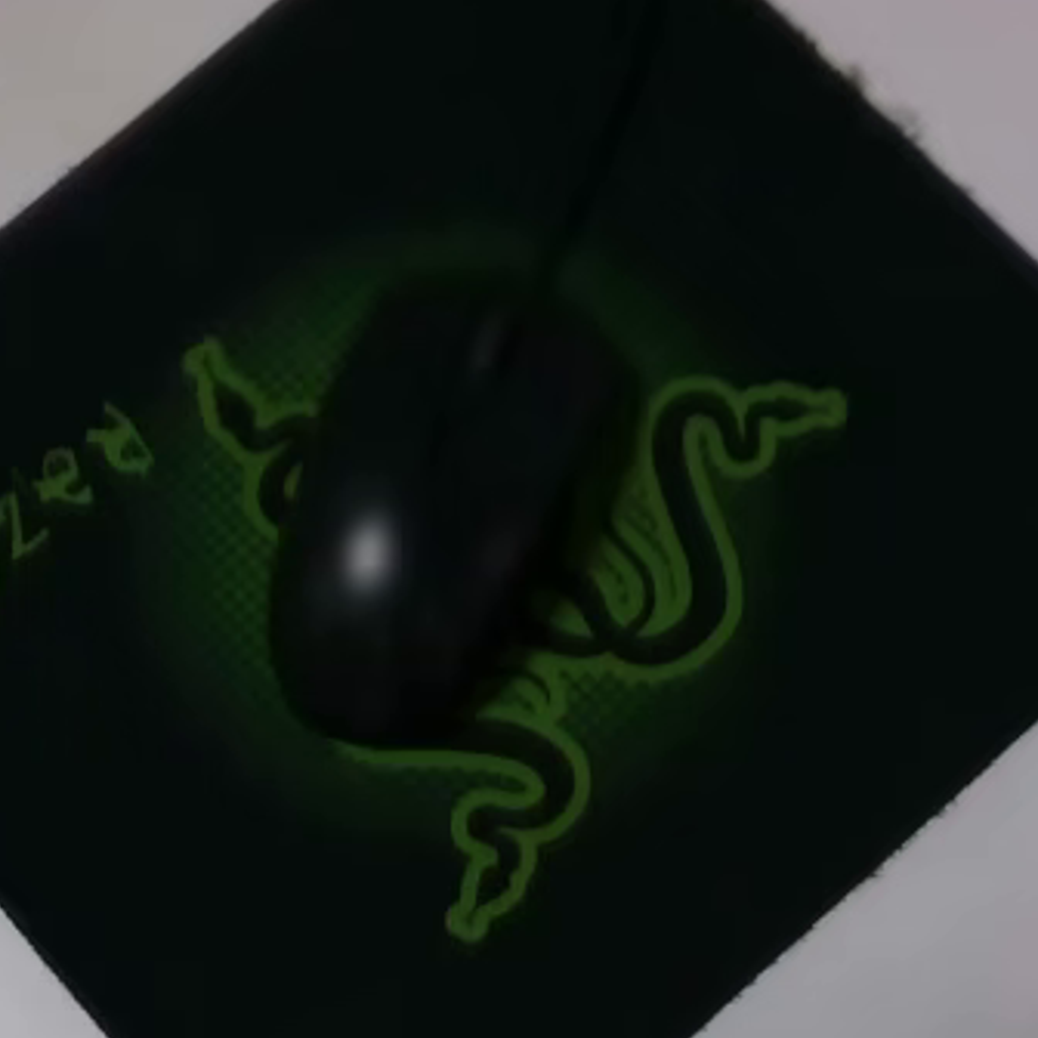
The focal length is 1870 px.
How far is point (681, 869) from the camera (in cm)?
41.0
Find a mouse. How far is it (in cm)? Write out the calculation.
Pixel: (480, 406)
Endpoints: (322, 733), (542, 294)
Apparent size = sqrt((542 - 322)**2 + (733 - 294)**2) = 491 px
Physical size ~ 11.0 cm
Distance from the camera = focal length * physical size / apparent size = 1870 * 11.0 / 491 = 41.9 cm
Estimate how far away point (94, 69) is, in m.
0.457
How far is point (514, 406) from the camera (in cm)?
40.3
